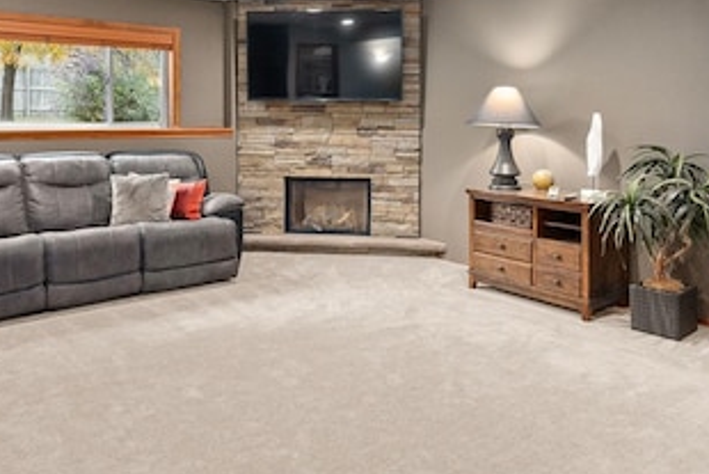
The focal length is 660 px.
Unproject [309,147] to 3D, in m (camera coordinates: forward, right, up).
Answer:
(6.13, -0.42, 0.86)

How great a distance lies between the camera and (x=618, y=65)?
14.3ft

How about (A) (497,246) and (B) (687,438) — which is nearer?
(B) (687,438)

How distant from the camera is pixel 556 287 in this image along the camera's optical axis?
4.34 m

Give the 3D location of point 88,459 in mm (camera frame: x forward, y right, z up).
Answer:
(2518, -959, -778)

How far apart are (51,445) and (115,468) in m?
0.34

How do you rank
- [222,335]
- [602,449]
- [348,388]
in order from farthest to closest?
[222,335]
[348,388]
[602,449]

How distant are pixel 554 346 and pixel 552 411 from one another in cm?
85

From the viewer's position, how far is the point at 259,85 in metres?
5.93

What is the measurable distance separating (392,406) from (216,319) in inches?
62.2

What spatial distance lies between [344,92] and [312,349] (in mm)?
2922

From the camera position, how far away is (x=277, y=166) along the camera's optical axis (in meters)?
6.17

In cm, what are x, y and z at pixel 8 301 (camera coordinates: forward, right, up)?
(408, -209, -36)

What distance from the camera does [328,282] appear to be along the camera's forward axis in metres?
5.00

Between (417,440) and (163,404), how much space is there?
110cm

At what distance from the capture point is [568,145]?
478 centimetres

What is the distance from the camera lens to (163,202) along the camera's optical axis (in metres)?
5.00

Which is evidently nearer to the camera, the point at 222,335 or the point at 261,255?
the point at 222,335

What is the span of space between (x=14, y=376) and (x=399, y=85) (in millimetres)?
3774

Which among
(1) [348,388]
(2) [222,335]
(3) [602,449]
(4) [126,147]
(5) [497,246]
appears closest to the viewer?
(3) [602,449]

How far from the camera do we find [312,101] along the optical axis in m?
5.89

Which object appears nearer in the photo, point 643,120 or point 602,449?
point 602,449

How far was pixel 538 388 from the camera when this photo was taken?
10.3 ft
